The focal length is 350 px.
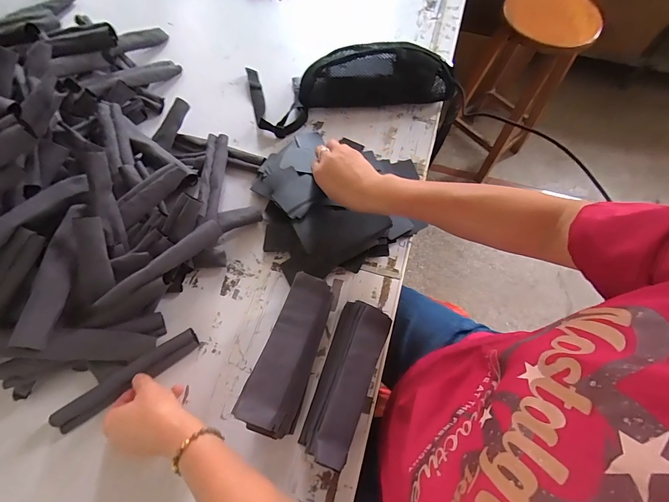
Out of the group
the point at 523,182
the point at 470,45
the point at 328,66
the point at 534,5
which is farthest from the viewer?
the point at 523,182

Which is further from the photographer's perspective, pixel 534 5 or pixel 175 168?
pixel 534 5

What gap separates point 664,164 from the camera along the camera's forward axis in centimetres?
179.5

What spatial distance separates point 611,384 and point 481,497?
0.376ft

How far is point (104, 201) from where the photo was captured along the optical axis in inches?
18.54

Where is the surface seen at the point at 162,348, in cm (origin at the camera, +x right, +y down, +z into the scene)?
(-23.1, 13.1, 47.1)

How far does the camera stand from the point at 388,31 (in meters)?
0.809

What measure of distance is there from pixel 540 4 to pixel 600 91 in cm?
81.4

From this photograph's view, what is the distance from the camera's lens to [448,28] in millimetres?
796

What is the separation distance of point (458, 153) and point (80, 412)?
156.6cm

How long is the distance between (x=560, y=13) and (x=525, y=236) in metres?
1.047

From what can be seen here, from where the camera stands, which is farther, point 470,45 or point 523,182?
point 523,182

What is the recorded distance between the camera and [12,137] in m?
0.378

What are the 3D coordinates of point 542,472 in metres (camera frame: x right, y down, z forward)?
(0.132, 0.141, 0.223)

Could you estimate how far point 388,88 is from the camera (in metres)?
0.669

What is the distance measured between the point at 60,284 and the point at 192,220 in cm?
17.6

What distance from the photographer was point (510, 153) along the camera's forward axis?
5.108 ft

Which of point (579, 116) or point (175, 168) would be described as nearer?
point (175, 168)

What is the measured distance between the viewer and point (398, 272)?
549mm

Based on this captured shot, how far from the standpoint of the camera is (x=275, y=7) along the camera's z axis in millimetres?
810

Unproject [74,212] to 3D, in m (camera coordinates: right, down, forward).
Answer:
(-0.334, -0.049, 0.451)

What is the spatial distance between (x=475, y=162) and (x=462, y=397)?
1420mm

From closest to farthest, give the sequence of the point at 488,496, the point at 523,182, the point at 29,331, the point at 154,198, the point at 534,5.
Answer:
the point at 488,496 < the point at 29,331 < the point at 154,198 < the point at 534,5 < the point at 523,182
